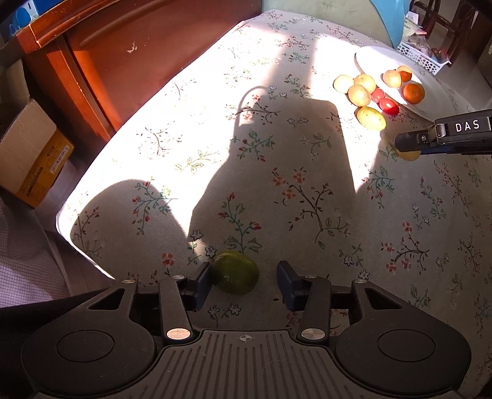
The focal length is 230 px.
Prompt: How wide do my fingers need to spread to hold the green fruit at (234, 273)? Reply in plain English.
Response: 3.1 cm

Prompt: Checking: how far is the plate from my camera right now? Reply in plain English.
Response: 29.3 cm or so.

